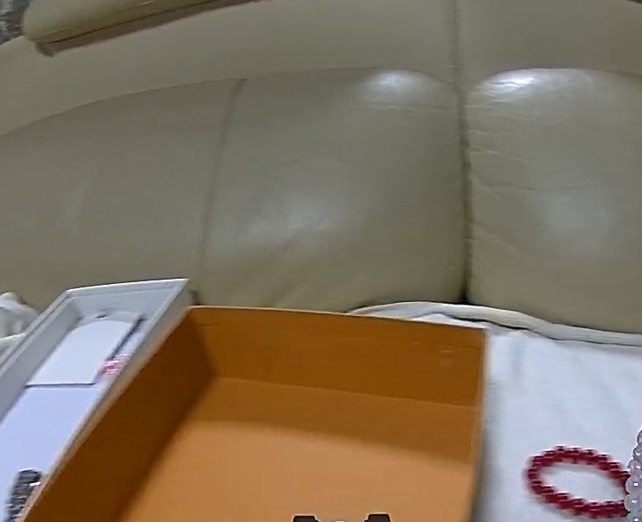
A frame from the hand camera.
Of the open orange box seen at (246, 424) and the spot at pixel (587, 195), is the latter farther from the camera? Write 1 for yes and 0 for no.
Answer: 1
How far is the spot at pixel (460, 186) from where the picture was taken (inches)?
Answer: It's 19.1in away.
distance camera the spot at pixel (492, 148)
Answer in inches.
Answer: Depth: 18.8in.
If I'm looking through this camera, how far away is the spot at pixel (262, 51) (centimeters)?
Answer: Estimated at 60.4cm.
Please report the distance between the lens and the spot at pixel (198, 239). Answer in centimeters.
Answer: Depth: 48.3cm.
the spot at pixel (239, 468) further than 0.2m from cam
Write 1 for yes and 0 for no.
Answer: 1
